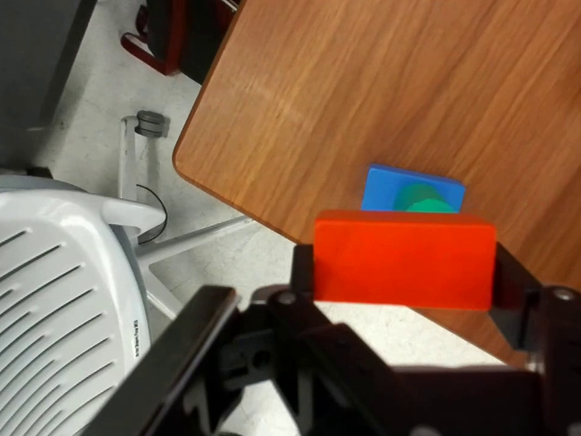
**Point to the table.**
(278, 109)

